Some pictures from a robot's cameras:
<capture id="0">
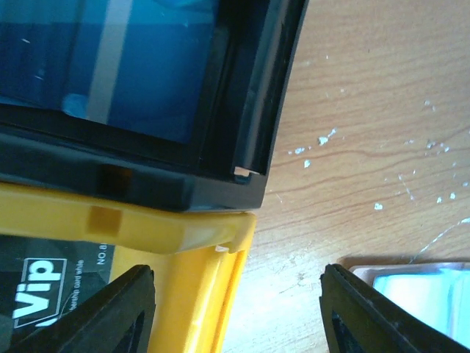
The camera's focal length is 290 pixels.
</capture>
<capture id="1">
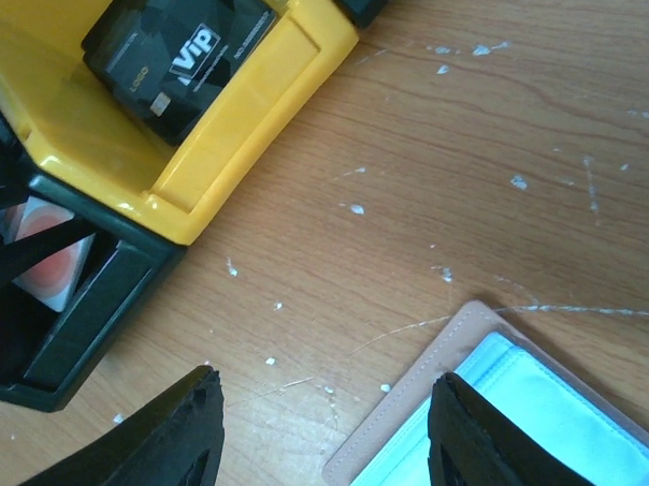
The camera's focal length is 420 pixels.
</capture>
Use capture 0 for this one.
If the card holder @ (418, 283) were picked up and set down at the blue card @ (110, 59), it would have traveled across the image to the left.
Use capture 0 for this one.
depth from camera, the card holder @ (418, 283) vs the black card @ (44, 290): farther
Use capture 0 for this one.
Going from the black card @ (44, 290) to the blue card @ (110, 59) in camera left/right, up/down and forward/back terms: 2.6 cm right, 10.1 cm up and 0.5 cm forward.
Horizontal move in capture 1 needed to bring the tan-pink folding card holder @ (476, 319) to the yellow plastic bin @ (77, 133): left.
